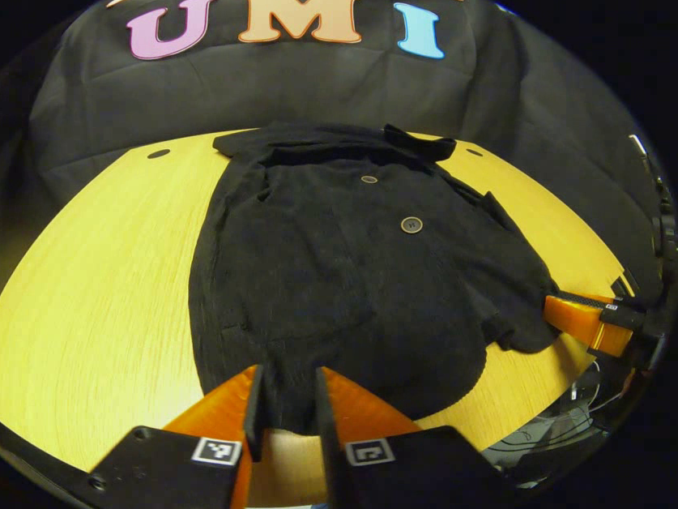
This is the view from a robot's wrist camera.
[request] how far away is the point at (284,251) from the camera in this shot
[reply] I'd say 203 millimeters.
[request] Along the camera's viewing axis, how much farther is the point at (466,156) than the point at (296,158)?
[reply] It's 232 millimeters farther away.
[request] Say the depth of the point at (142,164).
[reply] Roughly 374 millimeters from the viewpoint.
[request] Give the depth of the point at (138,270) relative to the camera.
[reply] That's 173 millimeters.
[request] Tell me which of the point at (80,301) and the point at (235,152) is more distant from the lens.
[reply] the point at (235,152)
